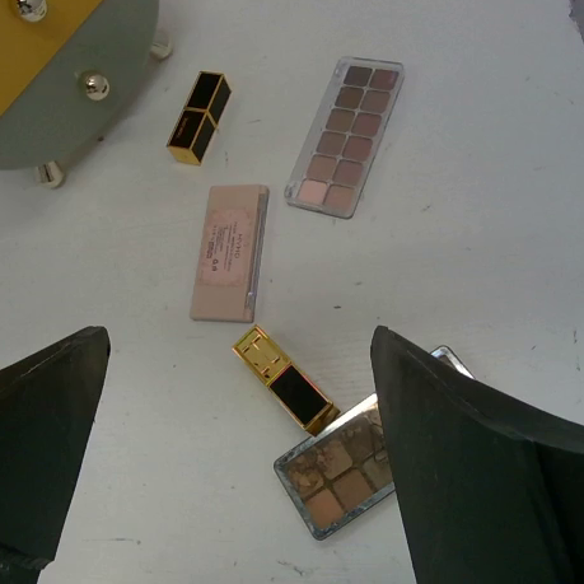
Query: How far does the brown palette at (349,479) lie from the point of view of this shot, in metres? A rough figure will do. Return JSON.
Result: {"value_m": 0.29}
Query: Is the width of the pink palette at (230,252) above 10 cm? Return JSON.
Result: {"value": false}
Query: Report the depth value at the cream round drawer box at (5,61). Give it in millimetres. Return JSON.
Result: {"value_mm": 329}
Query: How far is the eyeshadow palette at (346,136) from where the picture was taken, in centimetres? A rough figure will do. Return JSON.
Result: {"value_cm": 37}
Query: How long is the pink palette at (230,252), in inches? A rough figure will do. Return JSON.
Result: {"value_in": 4}
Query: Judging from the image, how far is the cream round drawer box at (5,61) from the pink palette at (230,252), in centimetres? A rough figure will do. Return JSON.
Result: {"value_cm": 20}
